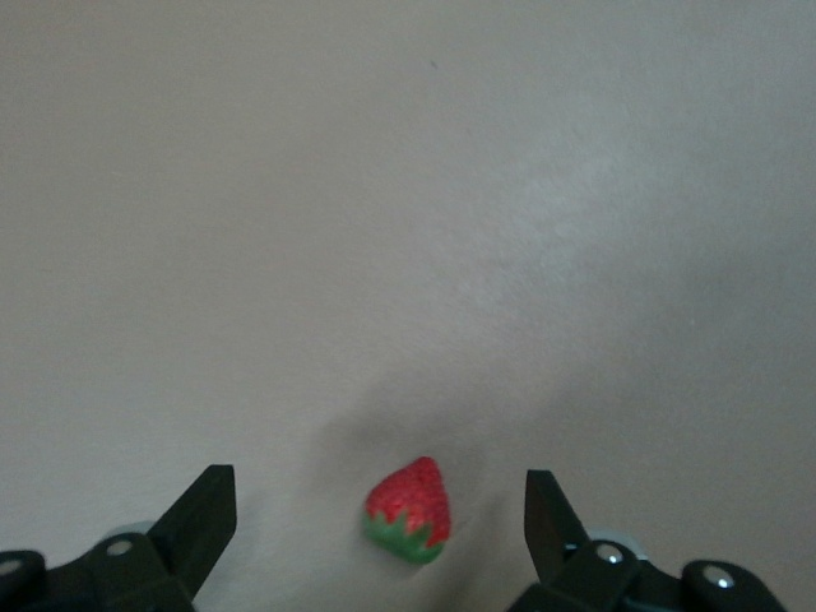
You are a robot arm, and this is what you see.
Operator question: how far should I jog the arm left/right and up/down to center on the strawberry at (406, 517), in inches? Reply in plain English.
Answer: 0.3 inches to the right and 0.5 inches down to line up with the strawberry at (406, 517).
how far is the strawberry at (406, 517) in front of gripper along the direction its pointing
Answer in inches. Reply in plain English.
Answer: 0.4 inches from the fingertips.
